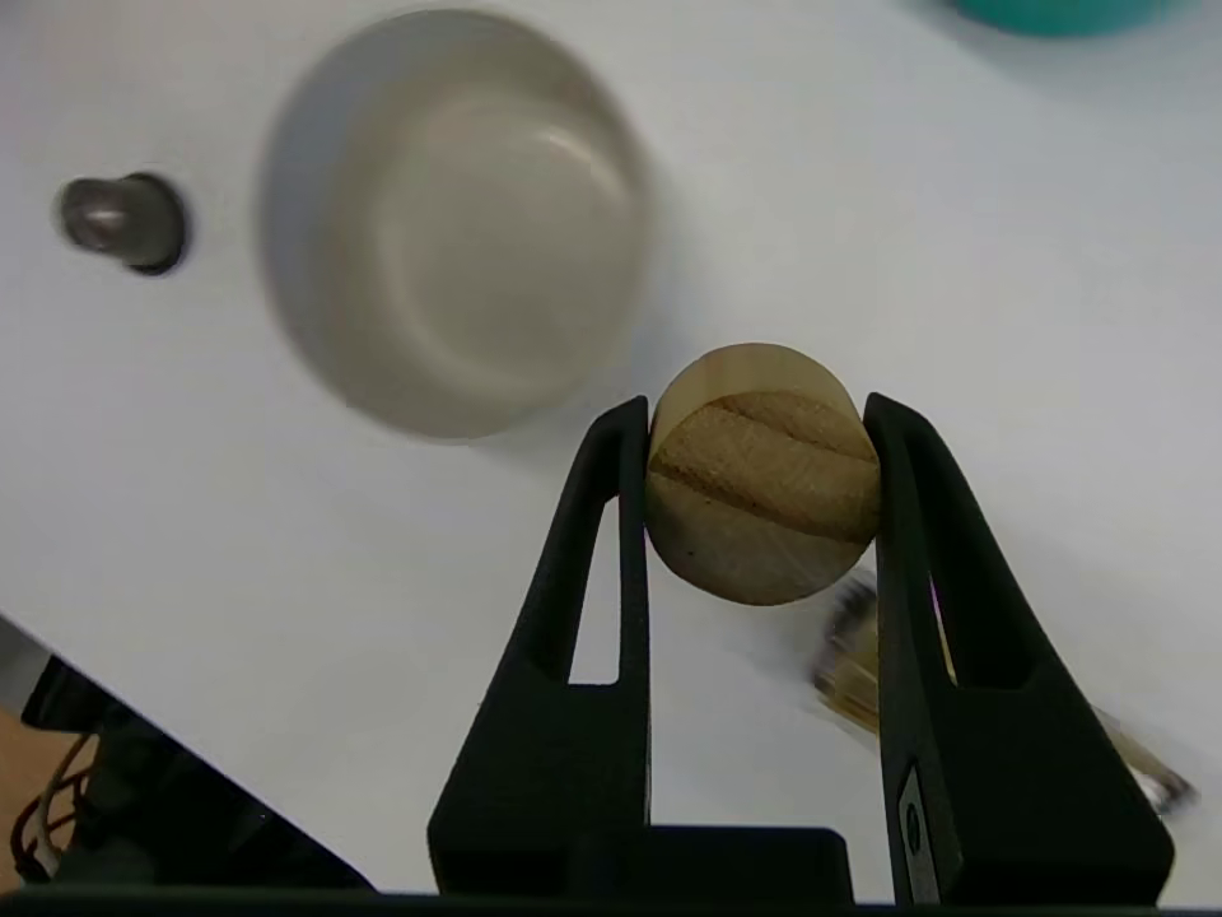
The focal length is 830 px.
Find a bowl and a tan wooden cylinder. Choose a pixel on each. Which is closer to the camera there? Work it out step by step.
Bowl: at (456, 218), depth ~ 27.6 cm
Tan wooden cylinder: at (760, 474), depth ~ 11.6 cm
Compare the depths: 11.6 < 27.6
Closer to the camera: tan wooden cylinder
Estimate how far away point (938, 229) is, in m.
0.265
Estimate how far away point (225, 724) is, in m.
0.314
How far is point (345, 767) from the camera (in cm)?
31.2
